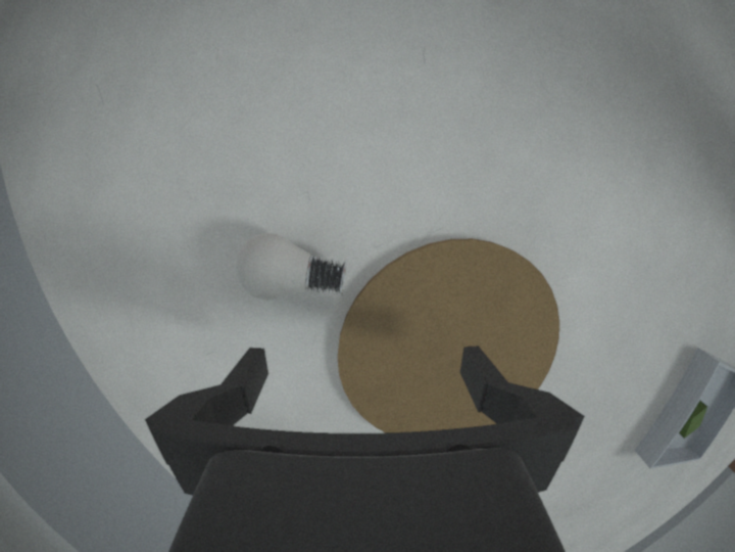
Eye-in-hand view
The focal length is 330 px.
The tray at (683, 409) lies roughly 22.3 centimeters from the fingertips.
The arm brings its fingertips to the bulb by translating the gripper 2.4 centimeters to the left, 3.1 centimeters up and 0.3 centimeters forward.
The lateral shift required before the jaws line up with the coaster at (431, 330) is 2.5 centimeters to the right.
The planar move that aligns the end effector with the surface at (188, 29) is 6.8 centimeters to the left and 12.3 centimeters up.
